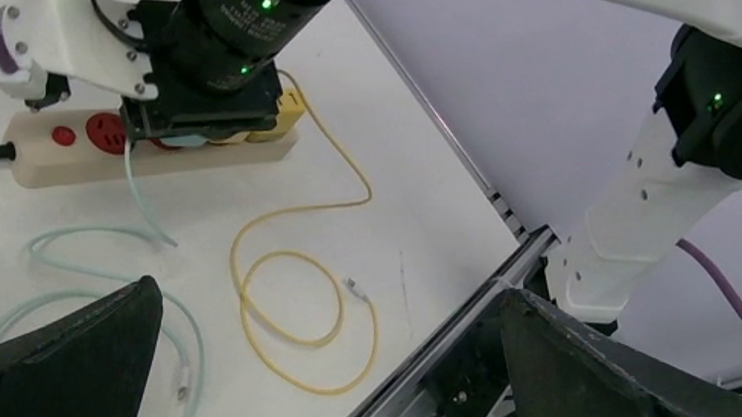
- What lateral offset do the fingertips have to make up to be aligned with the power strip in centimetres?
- left by 19.8 cm
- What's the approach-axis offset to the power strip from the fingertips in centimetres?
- 22.4 cm
